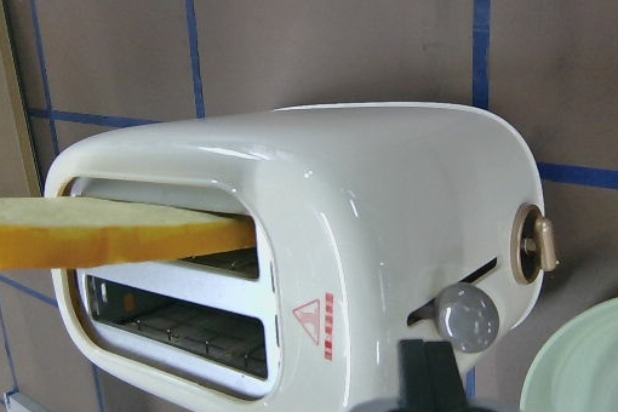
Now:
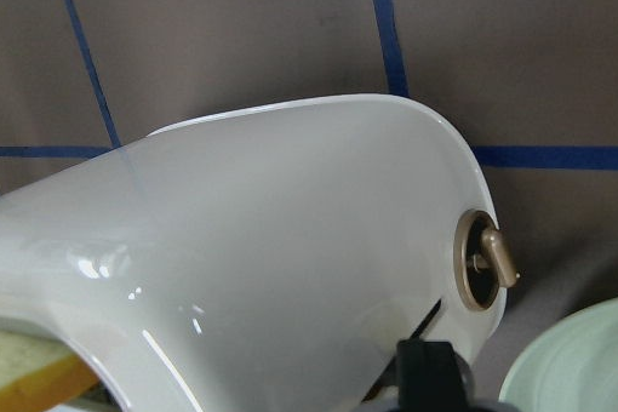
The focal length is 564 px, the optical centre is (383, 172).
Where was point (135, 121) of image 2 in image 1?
[226, 107]
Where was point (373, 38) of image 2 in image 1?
[467, 65]
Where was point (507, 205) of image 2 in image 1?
[555, 213]
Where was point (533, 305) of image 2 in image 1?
[563, 301]
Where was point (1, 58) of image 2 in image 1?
[103, 35]
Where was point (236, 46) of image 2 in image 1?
[342, 56]
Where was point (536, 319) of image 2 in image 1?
[564, 312]
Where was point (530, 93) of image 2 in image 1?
[591, 125]
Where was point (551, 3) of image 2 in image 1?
out of view
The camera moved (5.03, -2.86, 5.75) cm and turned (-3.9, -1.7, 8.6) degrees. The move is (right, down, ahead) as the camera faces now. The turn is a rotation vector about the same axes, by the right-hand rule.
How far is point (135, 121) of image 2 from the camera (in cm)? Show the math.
Same point in image 1: (226, 107)
Lens distortion: small
Without the rotation = (226, 107) rotated by (3.9, 1.7, -8.6) degrees = (232, 92)
Parallax in x = 232 − 135 = 97 px
Pixels from centre = 232 − 383 = -151 px
Depth = (focal length × move right − pixels from centre × move ahead) ÷ parallax = (564 × 5.03 − (-151) × 5.75) ÷ 97 = (2836.92 − (-868.25)) ÷ 97 = 3705.17 ÷ 97 = 38.2 cm
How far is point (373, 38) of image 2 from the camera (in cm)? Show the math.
Same point in image 1: (467, 65)
Lens distortion: small
Without the rotation = (467, 65) rotated by (3.9, 1.7, -8.6) degrees = (465, 11)
Parallax in x = 465 − 373 = 92 px
Pixels from centre = 465 − 383 = 82 px
Depth = (focal length × move right − pixels from centre × move ahead) ÷ parallax = (564 × 5.03 − 82 × 5.75) ÷ 92 = (2836.92 − 471.5) ÷ 92 = 2365.42 ÷ 92 = 25.7 cm
